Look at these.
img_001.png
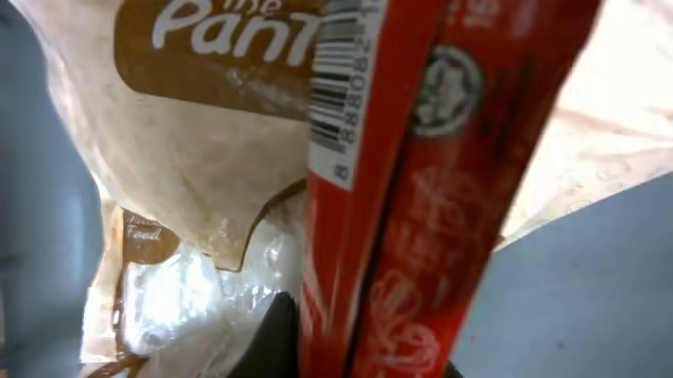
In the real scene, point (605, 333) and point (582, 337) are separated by 0.8 centimeters, point to point.
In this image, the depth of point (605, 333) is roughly 13.5 centimeters.
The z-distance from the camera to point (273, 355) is 6.1 centimeters.
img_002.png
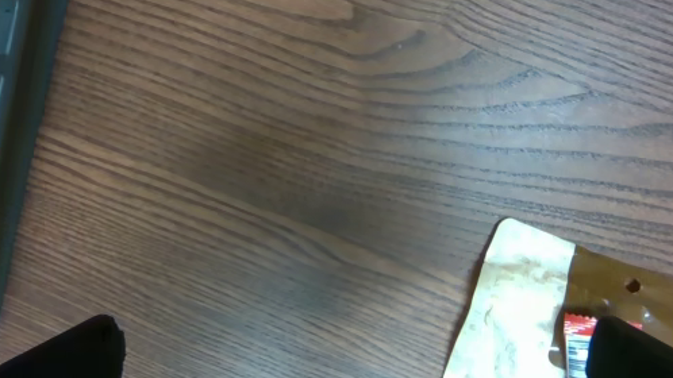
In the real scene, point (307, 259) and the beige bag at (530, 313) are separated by 12.9 centimeters, point to point.
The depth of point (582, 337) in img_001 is 13.7 centimeters.
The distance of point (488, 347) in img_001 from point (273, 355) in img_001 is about 12.0 centimeters.
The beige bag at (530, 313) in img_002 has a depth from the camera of 24.0 centimeters.
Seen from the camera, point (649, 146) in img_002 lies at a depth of 22.5 centimeters.
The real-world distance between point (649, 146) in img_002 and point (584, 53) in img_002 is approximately 6.1 centimeters.
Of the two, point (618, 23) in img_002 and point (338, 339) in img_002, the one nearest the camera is point (618, 23) in img_002.
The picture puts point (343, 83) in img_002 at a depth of 23.9 centimeters.
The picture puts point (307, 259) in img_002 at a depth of 25.6 centimeters.
